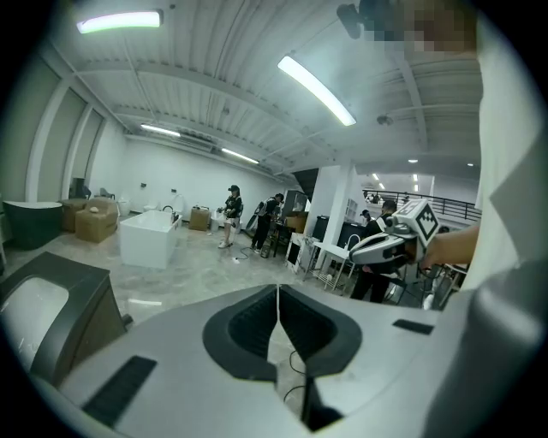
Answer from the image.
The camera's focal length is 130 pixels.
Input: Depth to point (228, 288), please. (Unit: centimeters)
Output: about 158.7 cm
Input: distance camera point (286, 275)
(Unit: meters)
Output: about 2.401 m
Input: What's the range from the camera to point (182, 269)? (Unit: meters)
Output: about 1.643 m
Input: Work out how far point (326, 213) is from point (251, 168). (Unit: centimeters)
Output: about 314.8 cm
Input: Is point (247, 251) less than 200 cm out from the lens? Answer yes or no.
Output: no
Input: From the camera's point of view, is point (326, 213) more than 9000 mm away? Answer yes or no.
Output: no
